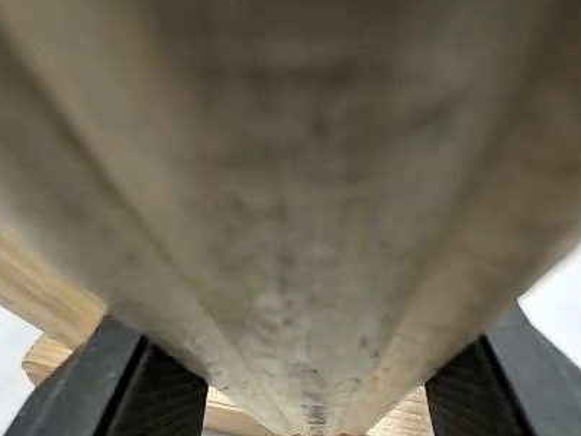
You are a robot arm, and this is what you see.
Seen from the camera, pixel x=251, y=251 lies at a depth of 4.8cm.
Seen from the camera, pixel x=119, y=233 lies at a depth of 4.7cm.
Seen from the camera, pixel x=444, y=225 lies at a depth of 4.5cm.
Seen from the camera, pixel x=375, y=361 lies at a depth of 7.0cm.
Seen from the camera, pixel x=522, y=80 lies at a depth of 3.4cm.
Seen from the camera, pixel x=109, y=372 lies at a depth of 6.2cm.
